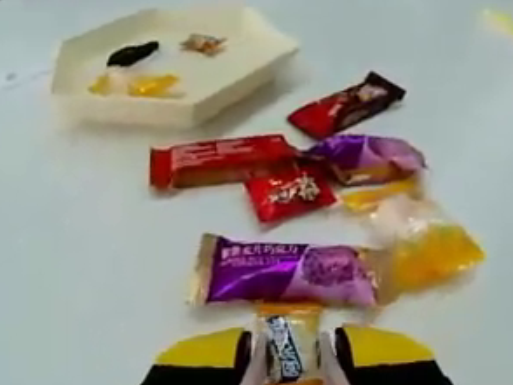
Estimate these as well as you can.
Toward the cream hexagonal tray located at (x=163, y=28): does the purple packet located at (x=264, y=272) go closer to the camera or farther from the camera?
farther
To bring the cream hexagonal tray located at (x=163, y=28) to the purple packet located at (x=264, y=272), is the motion to the right or to the left in the image?
right
For the purple packet located at (x=264, y=272) to reach the cream hexagonal tray located at (x=163, y=28), which vertical direction in the image does it need to move?
up
